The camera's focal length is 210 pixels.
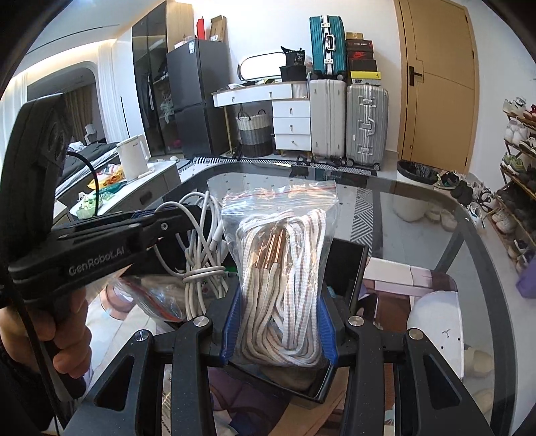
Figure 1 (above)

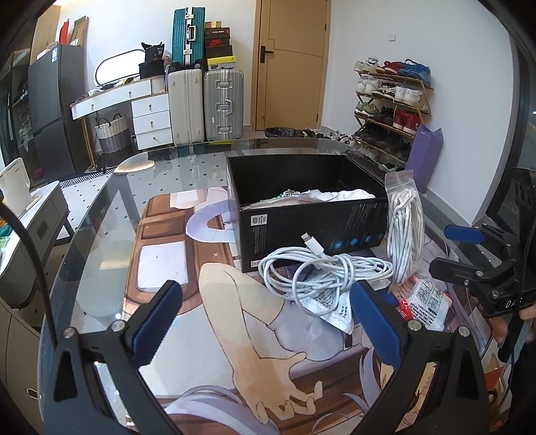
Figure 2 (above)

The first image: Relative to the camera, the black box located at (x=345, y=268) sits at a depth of 16.9cm.
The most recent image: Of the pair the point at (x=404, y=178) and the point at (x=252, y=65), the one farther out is the point at (x=252, y=65).
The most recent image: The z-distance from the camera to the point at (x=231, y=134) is 174.3cm.
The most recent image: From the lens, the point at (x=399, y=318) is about 6.6cm away.
